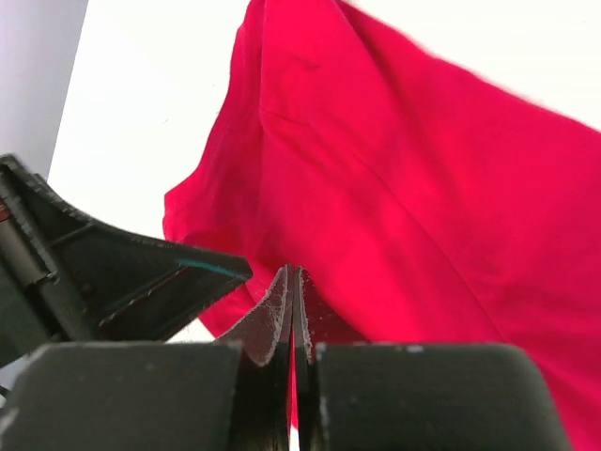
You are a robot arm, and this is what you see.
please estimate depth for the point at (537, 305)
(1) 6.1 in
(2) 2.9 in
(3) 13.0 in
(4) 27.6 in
(1)
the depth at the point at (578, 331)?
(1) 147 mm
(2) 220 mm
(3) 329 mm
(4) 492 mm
(1)
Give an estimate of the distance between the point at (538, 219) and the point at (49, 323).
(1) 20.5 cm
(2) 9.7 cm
(1)
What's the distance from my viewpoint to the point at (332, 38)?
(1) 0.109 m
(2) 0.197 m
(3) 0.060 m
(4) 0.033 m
(2)
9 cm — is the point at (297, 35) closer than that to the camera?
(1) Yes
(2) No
(2)
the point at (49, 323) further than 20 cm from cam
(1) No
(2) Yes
(1)
